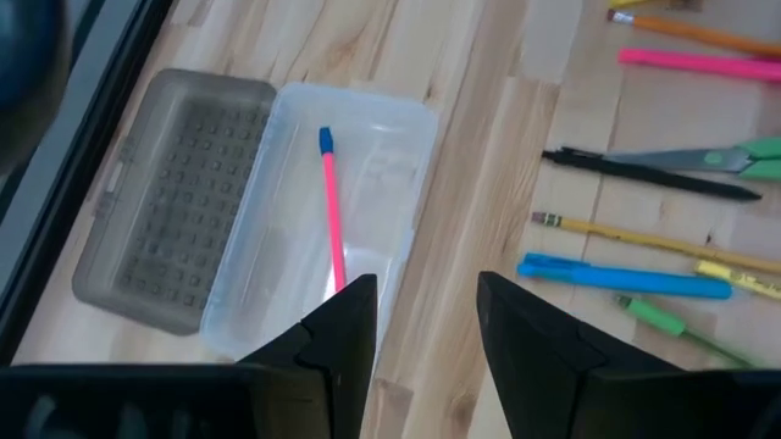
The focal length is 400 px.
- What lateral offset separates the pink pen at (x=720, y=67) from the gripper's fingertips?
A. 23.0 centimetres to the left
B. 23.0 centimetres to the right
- B. 23.0 centimetres to the right
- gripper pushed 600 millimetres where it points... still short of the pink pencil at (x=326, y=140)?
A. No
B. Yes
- A. No
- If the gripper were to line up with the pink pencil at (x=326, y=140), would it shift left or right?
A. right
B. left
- B. left
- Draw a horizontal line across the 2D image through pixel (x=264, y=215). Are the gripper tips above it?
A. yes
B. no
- B. no
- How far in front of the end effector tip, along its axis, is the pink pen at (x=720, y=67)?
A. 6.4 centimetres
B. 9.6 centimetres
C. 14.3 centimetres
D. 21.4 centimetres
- D. 21.4 centimetres
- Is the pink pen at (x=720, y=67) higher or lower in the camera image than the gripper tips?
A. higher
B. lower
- A. higher
